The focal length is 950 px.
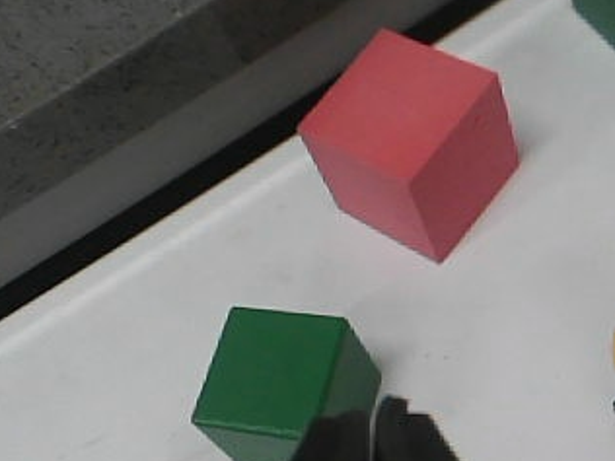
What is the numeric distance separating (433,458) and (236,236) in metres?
0.348

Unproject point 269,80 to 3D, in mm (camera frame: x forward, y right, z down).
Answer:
(451, -18, -70)

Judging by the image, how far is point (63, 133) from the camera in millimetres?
407

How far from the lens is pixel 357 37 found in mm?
452

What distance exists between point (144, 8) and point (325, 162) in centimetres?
9.8

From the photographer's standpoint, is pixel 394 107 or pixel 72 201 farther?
pixel 72 201

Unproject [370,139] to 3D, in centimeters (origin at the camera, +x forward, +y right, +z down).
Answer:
(37.4, 2.5, -3.6)

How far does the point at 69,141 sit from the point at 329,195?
0.384ft

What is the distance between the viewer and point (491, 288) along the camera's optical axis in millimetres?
388

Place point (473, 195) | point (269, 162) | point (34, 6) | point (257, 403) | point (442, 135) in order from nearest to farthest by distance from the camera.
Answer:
point (257, 403), point (442, 135), point (473, 195), point (34, 6), point (269, 162)

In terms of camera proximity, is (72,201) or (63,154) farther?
(72,201)

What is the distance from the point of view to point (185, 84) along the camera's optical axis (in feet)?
1.367

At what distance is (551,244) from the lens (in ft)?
1.280

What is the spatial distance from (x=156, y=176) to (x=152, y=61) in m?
0.078

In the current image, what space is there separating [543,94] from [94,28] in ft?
0.654

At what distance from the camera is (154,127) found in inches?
17.35

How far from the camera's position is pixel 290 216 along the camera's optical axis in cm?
44.4

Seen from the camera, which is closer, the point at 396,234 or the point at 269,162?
the point at 396,234

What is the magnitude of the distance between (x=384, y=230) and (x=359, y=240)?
14 mm

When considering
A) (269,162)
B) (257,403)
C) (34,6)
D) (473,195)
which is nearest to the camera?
(257,403)

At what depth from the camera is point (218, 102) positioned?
1.468 ft

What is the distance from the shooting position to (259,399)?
339 mm

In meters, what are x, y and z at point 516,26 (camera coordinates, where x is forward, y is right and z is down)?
(0.459, 0.101, -0.099)
